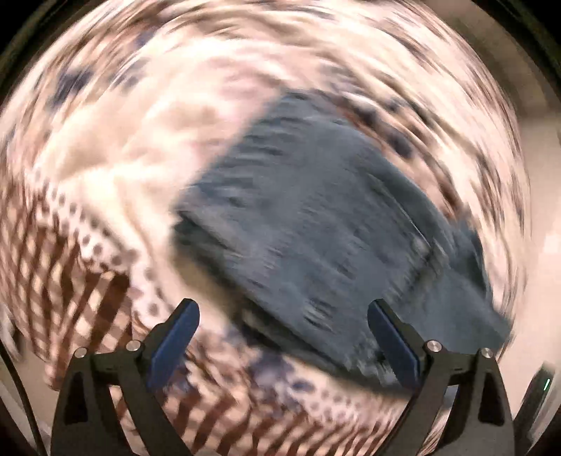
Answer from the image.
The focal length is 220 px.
camera range to the spot at column 149, row 281 ... 0.160 m
depth at the spot at column 163, row 207 ... 0.171 m
3D distance between the spot at column 163, row 207 and the spot at column 139, row 299 ... 0.086 m
depth to the spot at column 397, row 120 ... 0.240 m
farther of the spot at column 184, row 334 and the spot at column 139, row 299 ... The spot at column 139, row 299
depth at the spot at column 306, row 380 ... 0.198 m
the spot at column 404, row 101 depth from viewpoint ... 0.256 m
